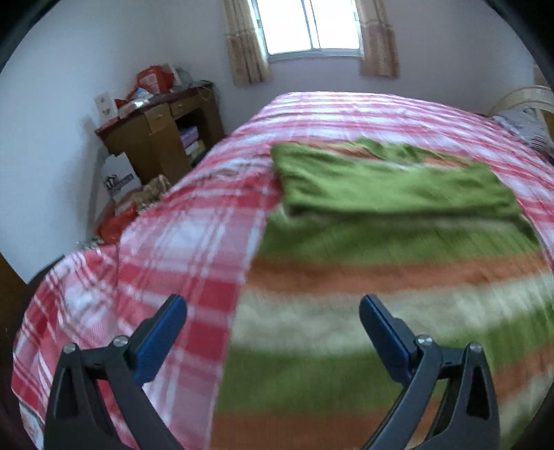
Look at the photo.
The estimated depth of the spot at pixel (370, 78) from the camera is 140 cm.
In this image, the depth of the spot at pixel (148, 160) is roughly 127 cm.
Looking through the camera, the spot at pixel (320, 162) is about 27 cm away.
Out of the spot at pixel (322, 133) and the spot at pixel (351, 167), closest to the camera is the spot at pixel (351, 167).
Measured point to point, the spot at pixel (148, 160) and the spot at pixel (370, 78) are 204 cm apart.
